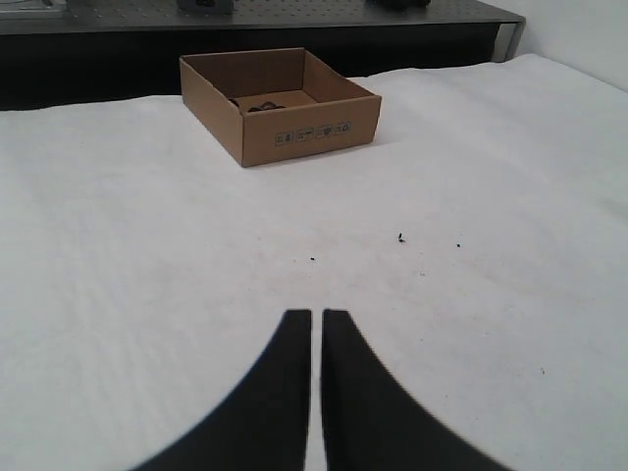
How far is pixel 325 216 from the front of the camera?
0.38 metres

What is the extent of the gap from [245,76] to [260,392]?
0.49 meters

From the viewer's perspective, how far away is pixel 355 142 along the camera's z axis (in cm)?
47.3

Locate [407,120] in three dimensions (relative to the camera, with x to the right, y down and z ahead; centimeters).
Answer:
(10.5, -10.6, 54.6)

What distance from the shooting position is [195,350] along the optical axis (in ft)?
0.85

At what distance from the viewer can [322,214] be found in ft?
1.24

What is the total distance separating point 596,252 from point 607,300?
55 mm

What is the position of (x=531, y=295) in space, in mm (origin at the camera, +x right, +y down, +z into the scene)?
(146, 55, 328)

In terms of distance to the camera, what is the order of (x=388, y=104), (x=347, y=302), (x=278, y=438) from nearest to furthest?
1. (x=278, y=438)
2. (x=347, y=302)
3. (x=388, y=104)

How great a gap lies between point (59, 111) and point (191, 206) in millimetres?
200

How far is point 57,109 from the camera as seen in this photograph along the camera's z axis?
46.3 cm

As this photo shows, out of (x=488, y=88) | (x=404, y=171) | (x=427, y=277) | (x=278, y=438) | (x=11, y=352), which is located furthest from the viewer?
(x=488, y=88)

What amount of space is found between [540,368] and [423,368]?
0.07 m

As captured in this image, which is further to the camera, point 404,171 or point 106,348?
point 404,171

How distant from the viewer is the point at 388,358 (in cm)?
27.0

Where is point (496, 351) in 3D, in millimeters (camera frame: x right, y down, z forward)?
(106, 80, 285)

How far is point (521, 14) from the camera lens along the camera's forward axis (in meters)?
0.84

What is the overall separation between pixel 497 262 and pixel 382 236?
0.279 ft

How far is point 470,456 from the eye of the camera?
0.205 ft

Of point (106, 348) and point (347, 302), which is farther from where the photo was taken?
point (347, 302)

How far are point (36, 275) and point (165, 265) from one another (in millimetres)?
72

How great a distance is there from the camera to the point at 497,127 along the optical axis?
0.56m

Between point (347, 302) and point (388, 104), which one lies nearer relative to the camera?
point (347, 302)
